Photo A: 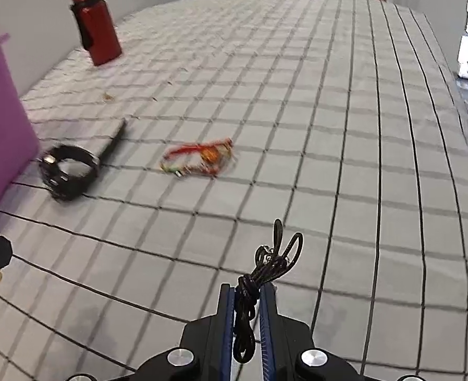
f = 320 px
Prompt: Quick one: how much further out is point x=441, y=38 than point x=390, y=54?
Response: 1.160 m

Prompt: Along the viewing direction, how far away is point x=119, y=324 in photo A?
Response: 0.217 m

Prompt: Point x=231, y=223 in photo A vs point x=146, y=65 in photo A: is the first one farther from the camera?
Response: No

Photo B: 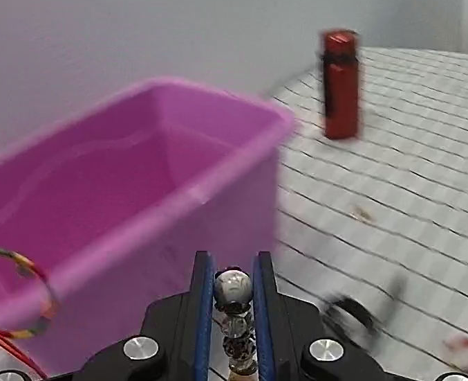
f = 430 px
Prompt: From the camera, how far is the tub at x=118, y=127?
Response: 0.536 m

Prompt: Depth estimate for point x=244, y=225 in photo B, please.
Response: 0.431 m

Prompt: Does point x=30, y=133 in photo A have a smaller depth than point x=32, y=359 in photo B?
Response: No

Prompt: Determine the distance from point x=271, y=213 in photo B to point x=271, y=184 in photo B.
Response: 0.044 m

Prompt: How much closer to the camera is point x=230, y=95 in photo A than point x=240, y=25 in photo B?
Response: 0.357 m

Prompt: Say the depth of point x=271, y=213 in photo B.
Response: 0.473 m

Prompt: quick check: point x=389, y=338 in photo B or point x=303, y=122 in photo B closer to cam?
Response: Point x=389, y=338 in photo B

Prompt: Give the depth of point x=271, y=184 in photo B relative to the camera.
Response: 0.443 m

